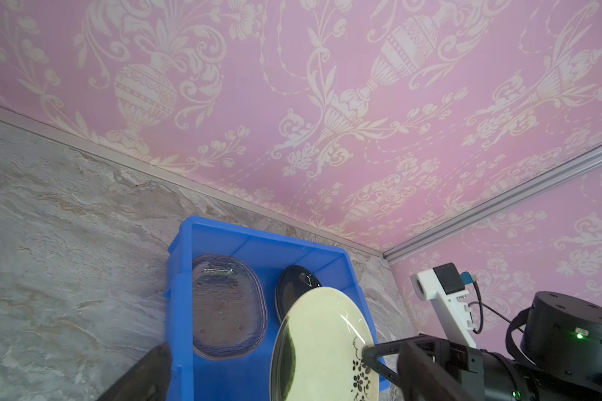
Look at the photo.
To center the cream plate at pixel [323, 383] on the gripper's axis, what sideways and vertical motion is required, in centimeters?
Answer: right by 4.2 centimeters / down by 17.8 centimeters
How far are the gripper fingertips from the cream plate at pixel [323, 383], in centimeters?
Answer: 20.7 centimeters
